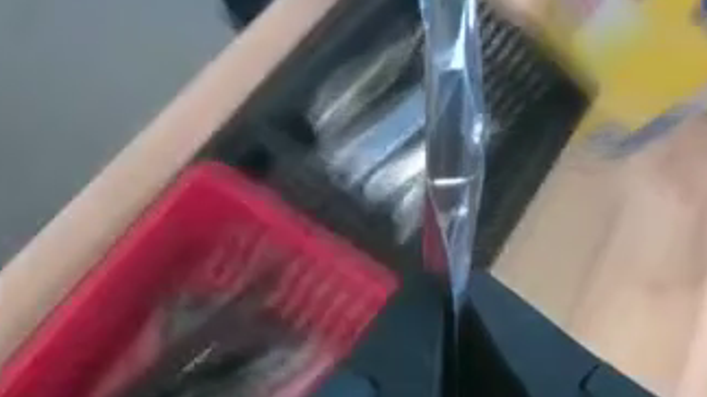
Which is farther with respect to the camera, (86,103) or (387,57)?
(86,103)

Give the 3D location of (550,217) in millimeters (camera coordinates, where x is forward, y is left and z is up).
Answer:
(380, -108, -10)

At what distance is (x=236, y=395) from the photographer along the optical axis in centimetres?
24.8

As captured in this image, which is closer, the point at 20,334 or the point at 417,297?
the point at 417,297

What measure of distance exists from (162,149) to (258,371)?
10.5 centimetres

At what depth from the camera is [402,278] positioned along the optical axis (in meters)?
0.31

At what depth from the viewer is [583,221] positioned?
38.8cm

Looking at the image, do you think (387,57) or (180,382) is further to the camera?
(387,57)

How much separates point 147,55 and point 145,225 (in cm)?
112.5

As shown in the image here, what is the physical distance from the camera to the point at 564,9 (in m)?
0.35

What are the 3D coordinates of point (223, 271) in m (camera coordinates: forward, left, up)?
(0.264, 0.047, -0.027)

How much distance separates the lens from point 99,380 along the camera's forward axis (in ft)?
0.79

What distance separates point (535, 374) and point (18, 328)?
0.23 m

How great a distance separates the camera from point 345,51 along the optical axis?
324 millimetres

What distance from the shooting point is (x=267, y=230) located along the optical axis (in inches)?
9.91

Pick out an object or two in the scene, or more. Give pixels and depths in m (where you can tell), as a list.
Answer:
- clear packet (446, 249)
- red tray (201, 330): 0.257 m

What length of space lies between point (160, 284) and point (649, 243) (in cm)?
28.1

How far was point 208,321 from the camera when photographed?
25.8 cm
